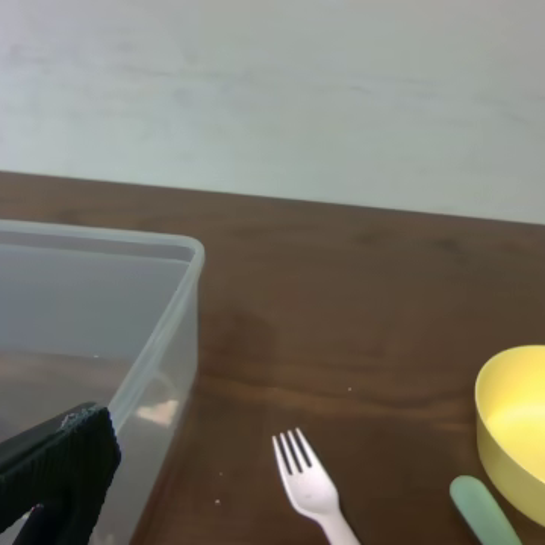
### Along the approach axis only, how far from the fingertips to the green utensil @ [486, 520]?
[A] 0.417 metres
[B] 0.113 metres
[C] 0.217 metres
[B] 0.113 metres

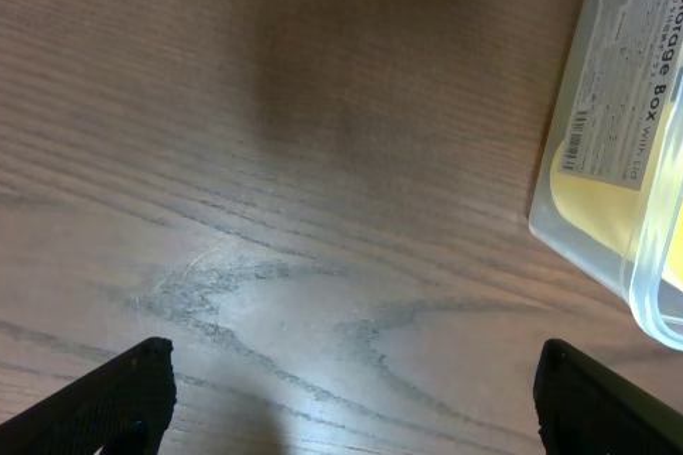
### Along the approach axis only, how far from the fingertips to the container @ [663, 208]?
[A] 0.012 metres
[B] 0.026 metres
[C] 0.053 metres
[C] 0.053 metres

